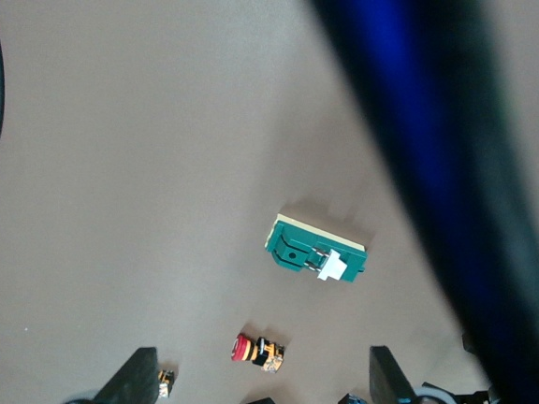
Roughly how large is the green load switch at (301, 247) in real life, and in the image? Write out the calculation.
True size ≈ 12.3 cm
Edge pixels: (268, 235), (362, 271)
Apparent size = √((362 − 268)² + (271 − 235)²) = 101 px
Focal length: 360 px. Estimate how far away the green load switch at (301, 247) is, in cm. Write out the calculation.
Distance from the camera = focal length × true size ÷ apparent size = 360 × 12.3 ÷ 101 = 43.8 cm
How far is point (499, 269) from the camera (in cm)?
46.8
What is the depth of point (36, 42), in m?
0.367
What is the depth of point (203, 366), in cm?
59.2
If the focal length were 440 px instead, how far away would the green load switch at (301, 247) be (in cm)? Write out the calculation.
Distance from the camera = focal length × true size ÷ apparent size = 440 × 12.3 ÷ 101 = 53.6 cm
